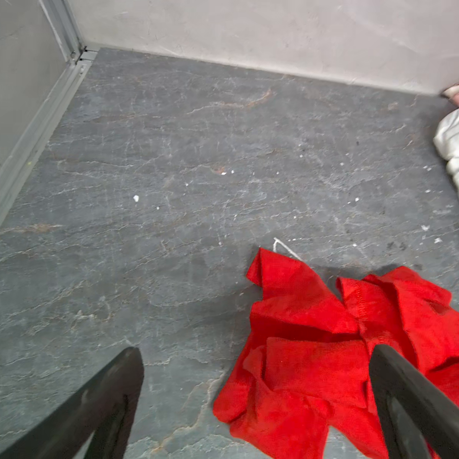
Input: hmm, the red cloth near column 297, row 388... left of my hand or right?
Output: right
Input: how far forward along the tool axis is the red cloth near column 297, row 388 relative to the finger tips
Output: roughly 6.7cm
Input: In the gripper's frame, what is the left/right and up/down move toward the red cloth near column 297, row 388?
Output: 3.4cm right; 12.1cm down
